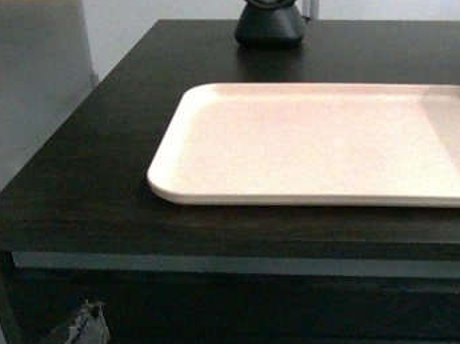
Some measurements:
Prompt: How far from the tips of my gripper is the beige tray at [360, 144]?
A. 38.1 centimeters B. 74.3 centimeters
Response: A. 38.1 centimeters

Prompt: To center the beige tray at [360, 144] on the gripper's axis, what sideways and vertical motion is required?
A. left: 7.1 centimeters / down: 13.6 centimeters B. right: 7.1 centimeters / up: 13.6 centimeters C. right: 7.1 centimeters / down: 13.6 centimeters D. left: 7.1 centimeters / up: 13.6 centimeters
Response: C. right: 7.1 centimeters / down: 13.6 centimeters

